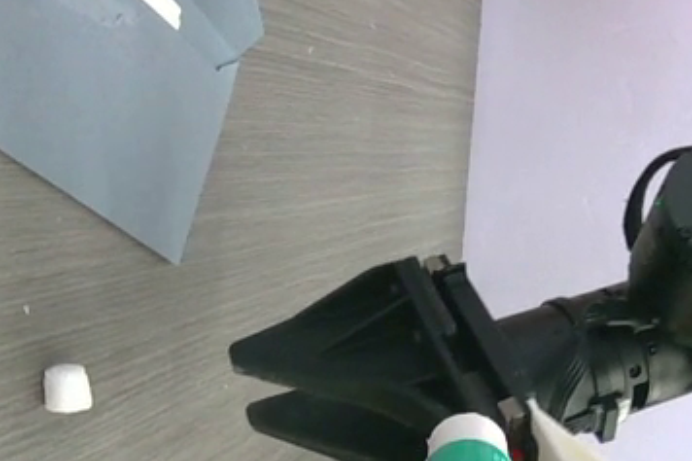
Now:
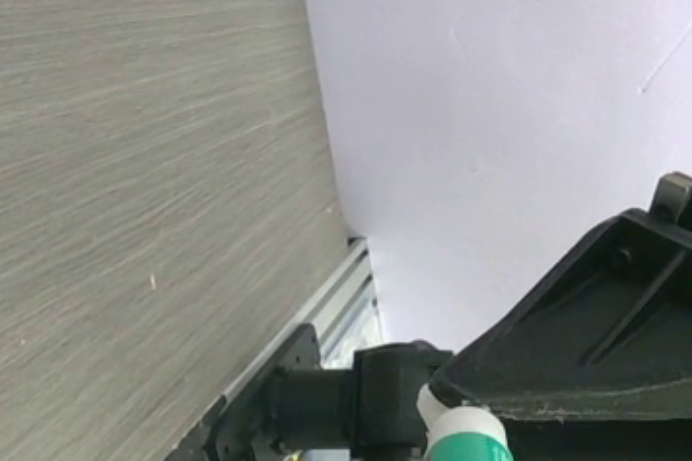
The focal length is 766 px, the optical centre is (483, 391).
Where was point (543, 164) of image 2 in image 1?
hidden
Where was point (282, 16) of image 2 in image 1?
[451, 162]
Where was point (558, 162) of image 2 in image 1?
hidden
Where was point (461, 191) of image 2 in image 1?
hidden
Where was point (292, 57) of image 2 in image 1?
[450, 196]
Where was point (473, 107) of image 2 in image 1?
[591, 266]
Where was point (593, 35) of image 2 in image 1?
out of view
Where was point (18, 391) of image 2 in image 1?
[212, 425]
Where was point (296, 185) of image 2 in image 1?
hidden
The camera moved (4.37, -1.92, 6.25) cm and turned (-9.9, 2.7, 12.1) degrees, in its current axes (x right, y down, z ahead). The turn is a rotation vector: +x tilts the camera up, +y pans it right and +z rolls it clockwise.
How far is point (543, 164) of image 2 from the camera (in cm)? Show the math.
Same point in image 1: hidden, so can't triangulate
Depth by eye ~ 77.5 cm
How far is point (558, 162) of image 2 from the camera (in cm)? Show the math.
Same point in image 1: hidden, so can't triangulate
Depth by eye ~ 77.2 cm
